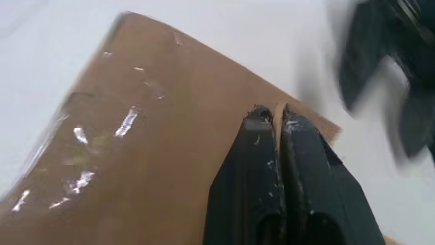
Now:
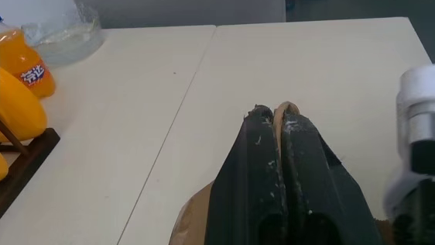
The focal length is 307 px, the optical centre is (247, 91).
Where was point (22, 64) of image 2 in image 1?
out of view
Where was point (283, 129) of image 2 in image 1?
on the gripper
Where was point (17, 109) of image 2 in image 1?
out of view
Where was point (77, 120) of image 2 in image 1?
out of view
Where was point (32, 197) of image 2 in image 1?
out of view
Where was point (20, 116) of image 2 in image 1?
out of view
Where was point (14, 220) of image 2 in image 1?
out of view
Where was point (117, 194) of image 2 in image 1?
out of view
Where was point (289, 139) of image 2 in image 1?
on the gripper
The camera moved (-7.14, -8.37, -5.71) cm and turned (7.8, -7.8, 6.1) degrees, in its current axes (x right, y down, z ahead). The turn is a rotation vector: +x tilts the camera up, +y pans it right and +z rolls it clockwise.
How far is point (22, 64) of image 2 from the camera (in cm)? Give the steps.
In image 1: out of view, so can't triangulate
Depth by eye ≈ 47.9 cm
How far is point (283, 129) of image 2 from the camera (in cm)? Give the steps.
In image 1: it moves with the camera, so can't triangulate
Depth by eye ≈ 7.8 cm
